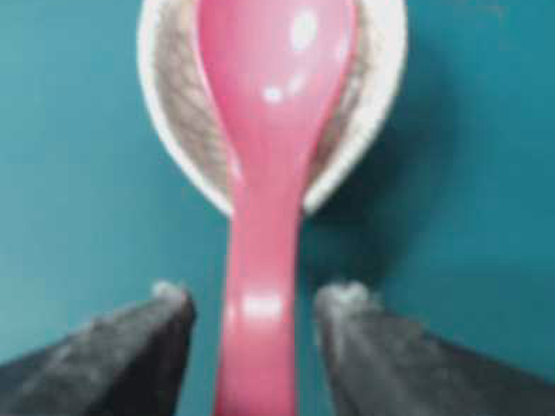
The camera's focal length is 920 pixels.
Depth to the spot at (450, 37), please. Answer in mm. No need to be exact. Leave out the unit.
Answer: 255
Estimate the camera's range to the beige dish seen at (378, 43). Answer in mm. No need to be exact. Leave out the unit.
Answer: 223
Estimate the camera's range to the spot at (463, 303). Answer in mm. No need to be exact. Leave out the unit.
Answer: 212
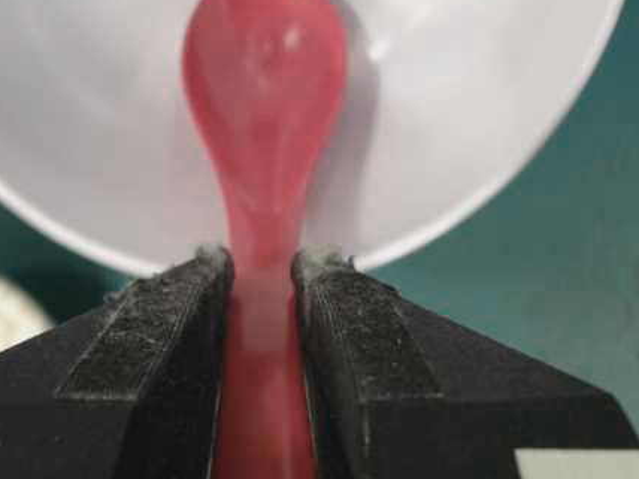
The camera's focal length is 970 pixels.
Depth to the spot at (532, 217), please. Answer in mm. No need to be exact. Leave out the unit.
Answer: 257
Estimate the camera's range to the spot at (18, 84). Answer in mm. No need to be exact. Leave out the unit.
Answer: 219
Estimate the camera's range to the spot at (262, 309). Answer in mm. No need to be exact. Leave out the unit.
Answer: 162
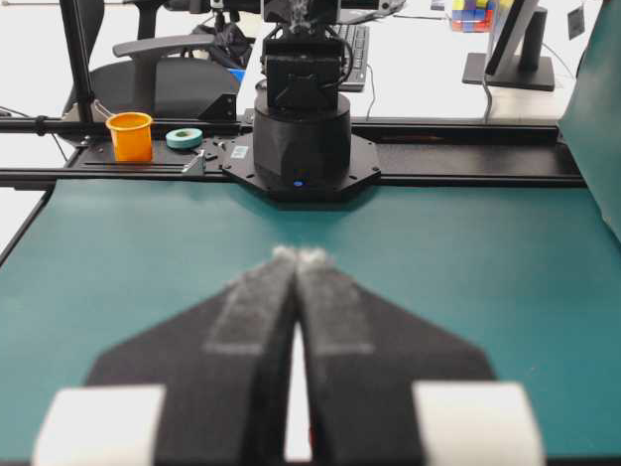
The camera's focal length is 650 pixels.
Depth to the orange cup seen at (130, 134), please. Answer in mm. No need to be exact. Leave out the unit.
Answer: 855
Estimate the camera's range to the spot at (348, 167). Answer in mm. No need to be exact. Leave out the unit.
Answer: 818
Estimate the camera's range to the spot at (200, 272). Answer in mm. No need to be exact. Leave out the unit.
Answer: 660
